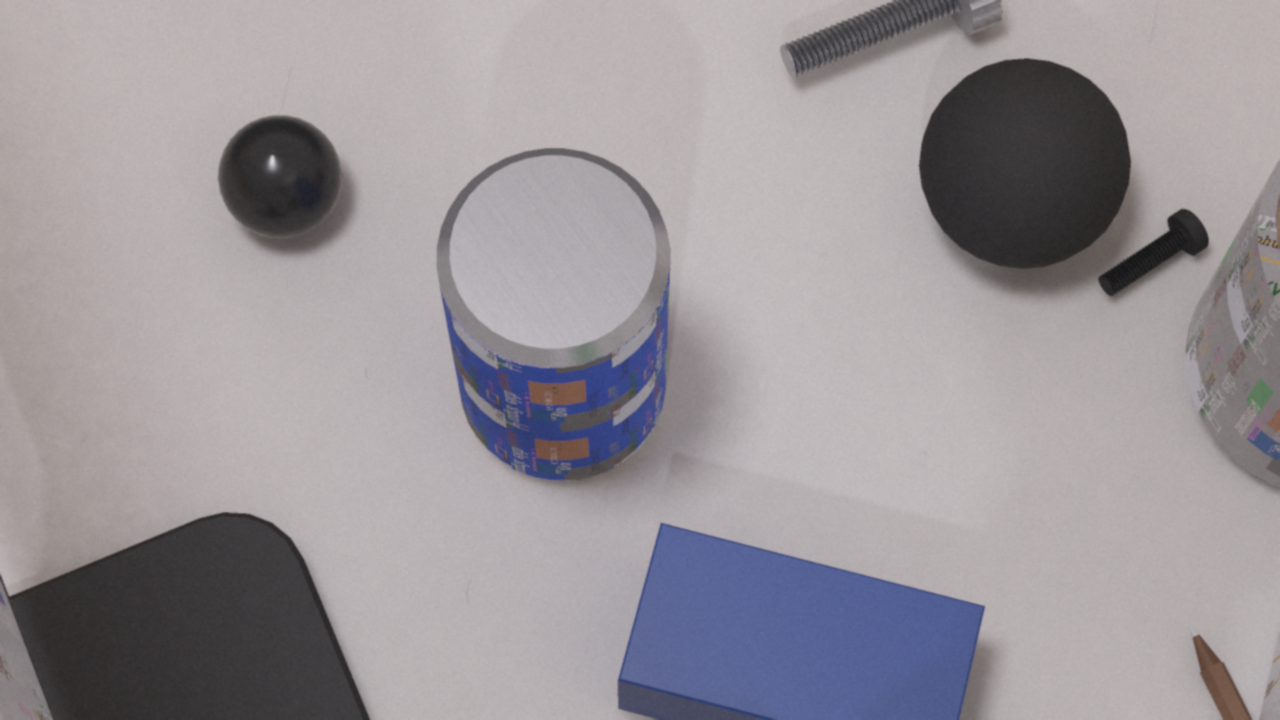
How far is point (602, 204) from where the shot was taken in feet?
2.58

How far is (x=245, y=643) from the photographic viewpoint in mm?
859

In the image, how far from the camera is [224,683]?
855mm

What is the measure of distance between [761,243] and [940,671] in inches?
6.50

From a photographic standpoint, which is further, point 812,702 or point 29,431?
point 29,431

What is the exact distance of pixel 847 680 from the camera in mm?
823

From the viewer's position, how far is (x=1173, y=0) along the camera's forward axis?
941 millimetres

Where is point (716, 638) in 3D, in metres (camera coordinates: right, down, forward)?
(0.023, 0.083, 0.827)

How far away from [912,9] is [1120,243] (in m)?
0.10

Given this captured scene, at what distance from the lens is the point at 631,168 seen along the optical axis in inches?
36.26

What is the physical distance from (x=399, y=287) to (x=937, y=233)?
17.7 cm

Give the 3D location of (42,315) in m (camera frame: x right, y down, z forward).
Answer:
(-0.194, -0.014, 0.904)

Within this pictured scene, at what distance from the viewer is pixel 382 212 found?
36.06 inches

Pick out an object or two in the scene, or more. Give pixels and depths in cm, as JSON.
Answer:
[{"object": "bolt", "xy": [884, 29], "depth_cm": 91.8}]

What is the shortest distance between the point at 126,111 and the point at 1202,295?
14.08 inches

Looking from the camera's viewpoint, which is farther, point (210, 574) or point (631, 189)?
point (210, 574)

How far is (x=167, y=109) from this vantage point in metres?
0.93
